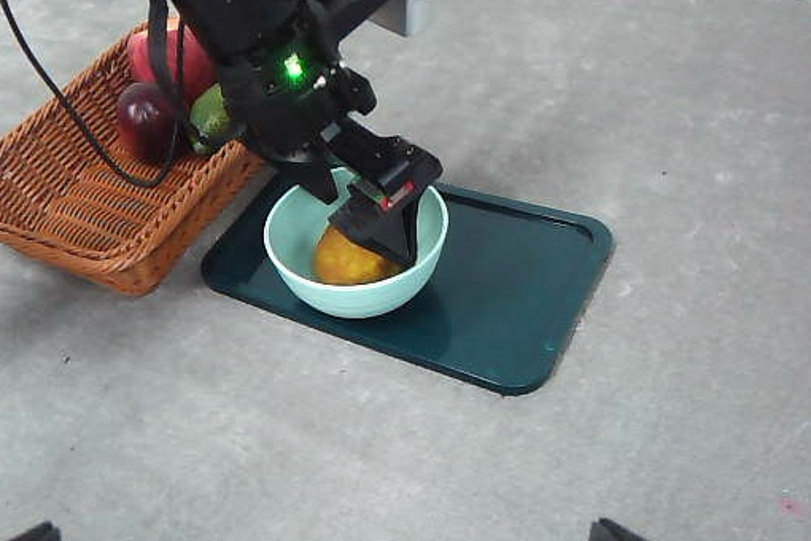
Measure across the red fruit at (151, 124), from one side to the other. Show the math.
Physical size ≈ 4.8 cm
Edges: (116, 124), (174, 124)
Size in pixels = 174 - 116 = 58 px
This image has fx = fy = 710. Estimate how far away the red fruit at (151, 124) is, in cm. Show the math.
Depth = focal length · physical size / size in pixels = 710 · 4.8 / 58 = 58.8 cm
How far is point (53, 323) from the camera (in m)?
0.527
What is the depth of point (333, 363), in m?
0.473
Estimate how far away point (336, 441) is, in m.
0.436
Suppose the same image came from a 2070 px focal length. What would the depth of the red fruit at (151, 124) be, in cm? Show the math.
Depth = focal length · physical size / size in pixels = 2070 · 4.8 / 58 = 171.3 cm
